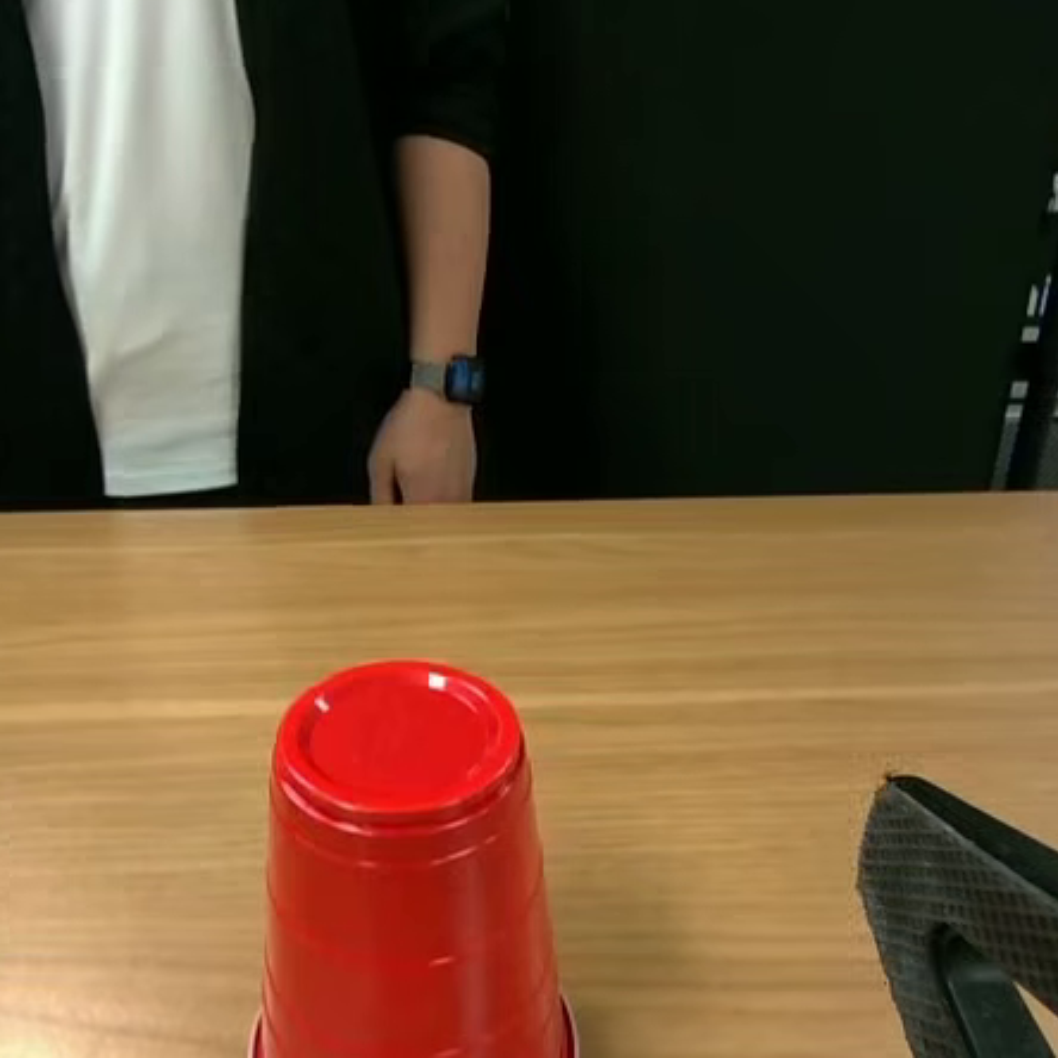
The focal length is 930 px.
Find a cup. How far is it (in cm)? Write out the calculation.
Pixel: (411, 949)
Opposite edges: (270, 859), (542, 859)
Size in the image = 542 - 270 = 272 px
True size ≈ 6.8 cm
Distance = focal length · true size / size in the image = 930 · 6.8 / 272 = 23.2 cm
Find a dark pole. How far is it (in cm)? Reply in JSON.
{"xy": [1044, 396], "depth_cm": 103.2}
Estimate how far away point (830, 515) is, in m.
0.60
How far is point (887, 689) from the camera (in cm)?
43.1
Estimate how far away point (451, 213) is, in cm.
68.1
